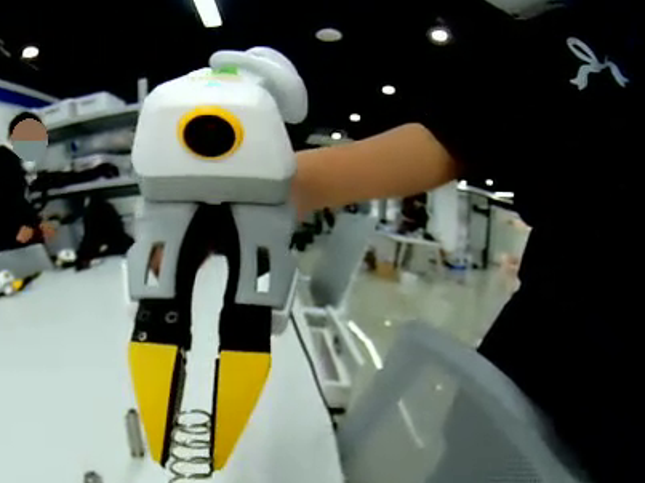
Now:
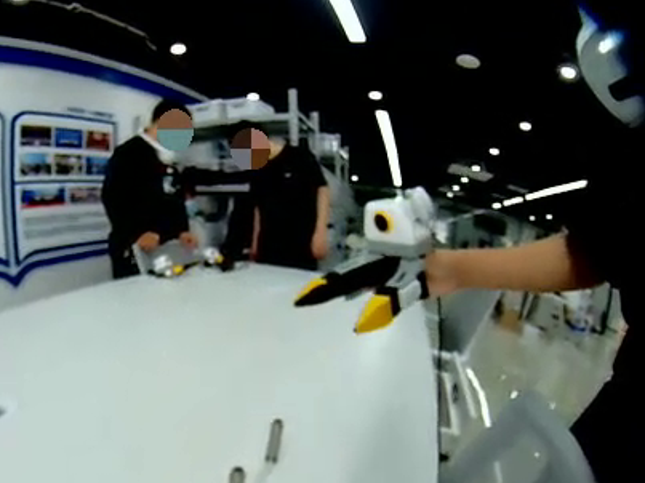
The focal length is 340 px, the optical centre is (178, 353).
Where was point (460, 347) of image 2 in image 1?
[334, 301]
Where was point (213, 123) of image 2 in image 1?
[64, 124]
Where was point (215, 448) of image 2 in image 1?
[76, 455]
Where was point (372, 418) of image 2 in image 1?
hidden
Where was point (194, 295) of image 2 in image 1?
[49, 299]
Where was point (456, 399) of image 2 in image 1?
[340, 350]
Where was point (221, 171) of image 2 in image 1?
[73, 172]
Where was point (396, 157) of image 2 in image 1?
hidden
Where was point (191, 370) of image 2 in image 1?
[45, 376]
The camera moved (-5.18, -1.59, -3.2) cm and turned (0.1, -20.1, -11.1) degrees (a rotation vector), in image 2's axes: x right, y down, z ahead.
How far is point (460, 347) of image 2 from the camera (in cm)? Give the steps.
Same point in image 1: (334, 301)
Lens distortion: too large to triangulate
Depth ≈ 84.1 cm
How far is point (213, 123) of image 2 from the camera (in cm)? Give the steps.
Same point in image 1: (64, 124)
Lens distortion: too large to triangulate
Depth ≈ 222.3 cm
